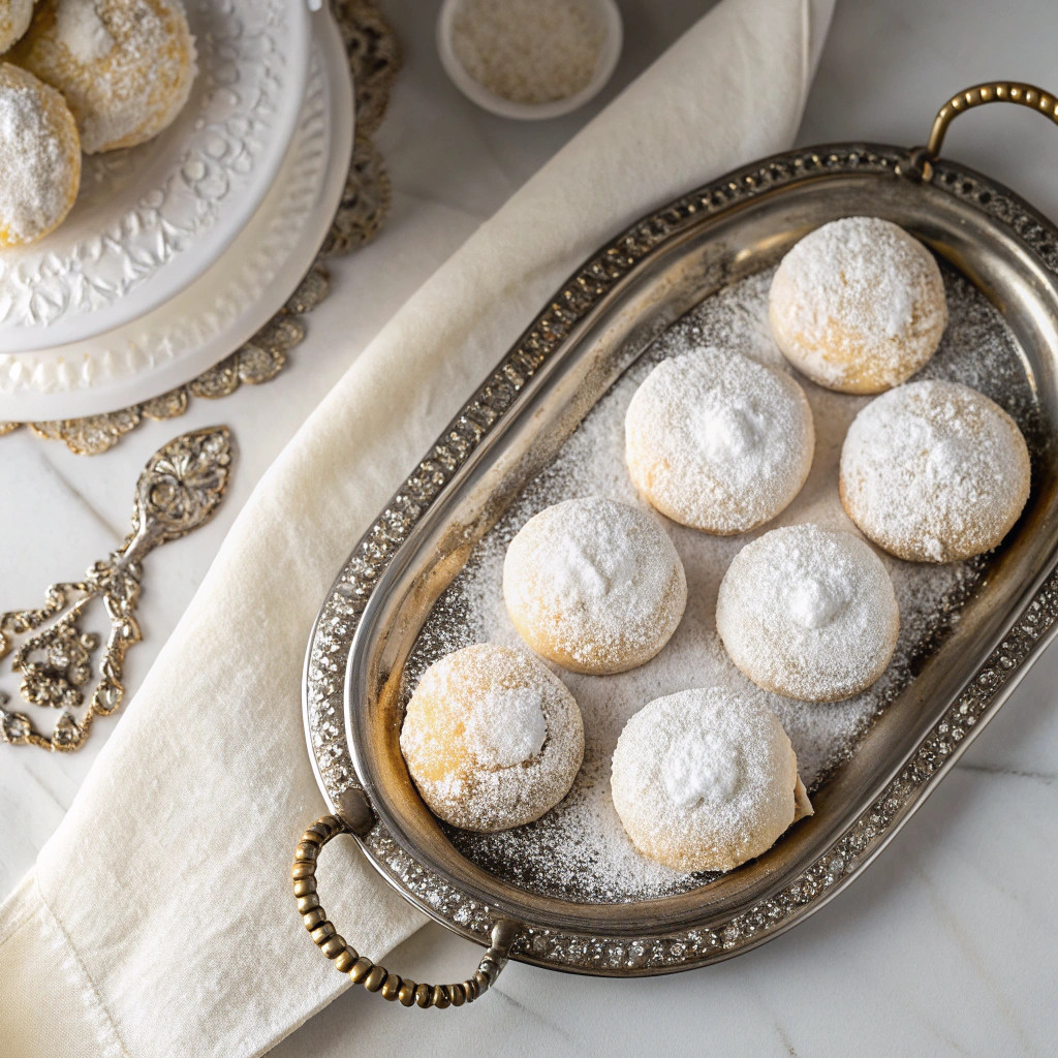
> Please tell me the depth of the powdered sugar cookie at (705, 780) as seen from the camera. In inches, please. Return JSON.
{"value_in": 15.2}
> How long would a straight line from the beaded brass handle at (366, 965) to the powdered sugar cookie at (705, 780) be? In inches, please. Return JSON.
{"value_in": 3.7}
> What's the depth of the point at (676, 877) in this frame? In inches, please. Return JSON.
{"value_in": 15.9}
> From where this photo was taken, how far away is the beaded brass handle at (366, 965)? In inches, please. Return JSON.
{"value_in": 14.4}
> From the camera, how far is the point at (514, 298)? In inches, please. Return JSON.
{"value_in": 17.2}
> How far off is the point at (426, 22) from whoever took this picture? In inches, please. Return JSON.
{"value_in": 18.4}
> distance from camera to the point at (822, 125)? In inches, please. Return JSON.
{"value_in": 18.3}
